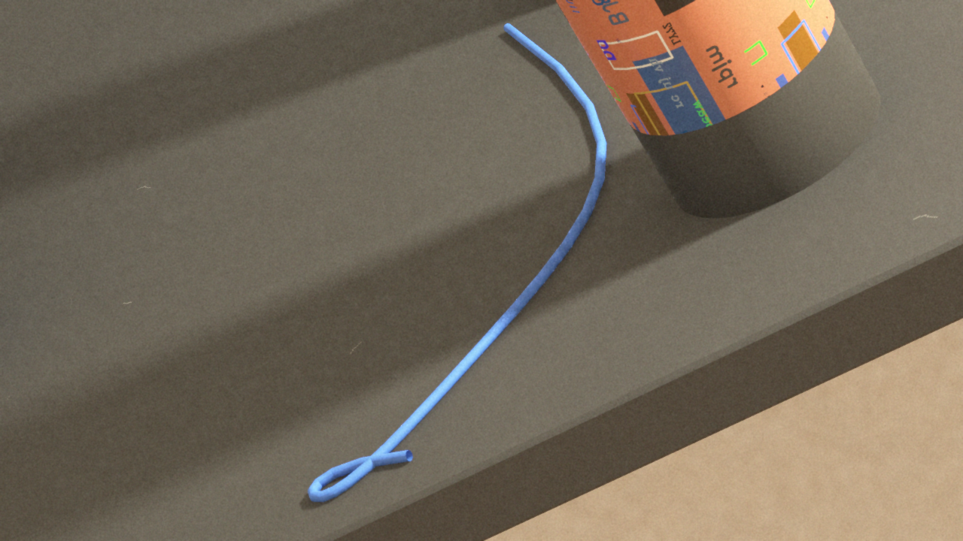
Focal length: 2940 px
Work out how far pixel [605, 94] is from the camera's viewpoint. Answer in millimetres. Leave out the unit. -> 1244
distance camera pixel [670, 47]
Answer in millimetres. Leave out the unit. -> 1059
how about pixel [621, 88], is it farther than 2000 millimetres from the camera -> nope
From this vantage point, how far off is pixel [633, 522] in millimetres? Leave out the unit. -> 2043
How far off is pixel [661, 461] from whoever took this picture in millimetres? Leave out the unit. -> 2019
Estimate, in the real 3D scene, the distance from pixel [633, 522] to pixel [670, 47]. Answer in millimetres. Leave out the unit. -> 1017
